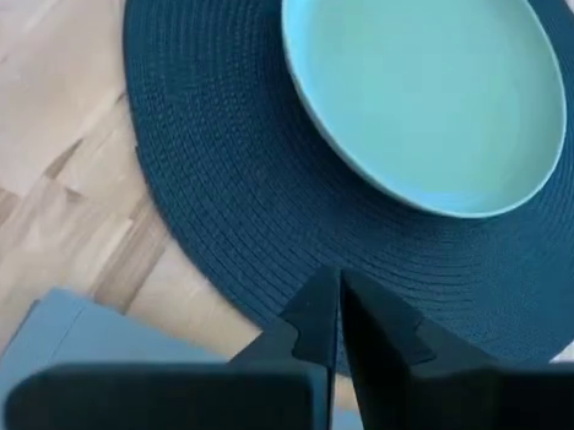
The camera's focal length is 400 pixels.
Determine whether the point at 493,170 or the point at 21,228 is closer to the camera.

The point at 21,228 is closer.

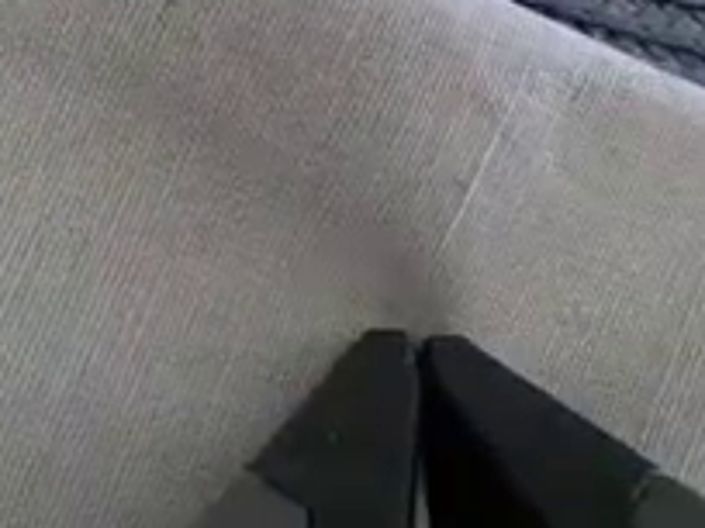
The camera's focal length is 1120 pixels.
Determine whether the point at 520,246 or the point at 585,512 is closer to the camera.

The point at 585,512 is closer.

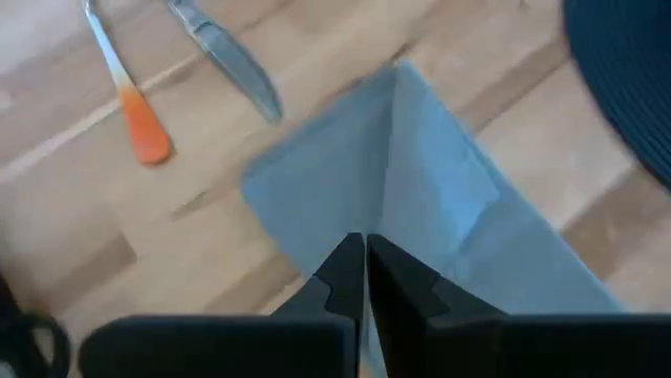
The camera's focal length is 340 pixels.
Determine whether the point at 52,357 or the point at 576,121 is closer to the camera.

The point at 52,357 is closer.

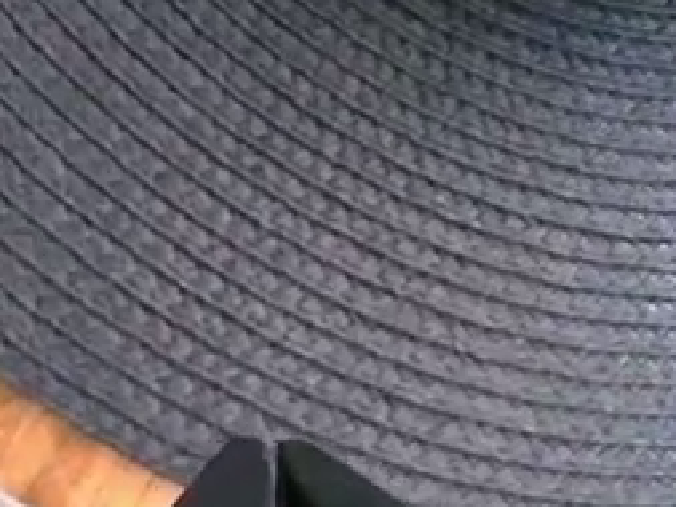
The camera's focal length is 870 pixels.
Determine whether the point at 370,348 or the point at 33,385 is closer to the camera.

The point at 33,385 is closer.

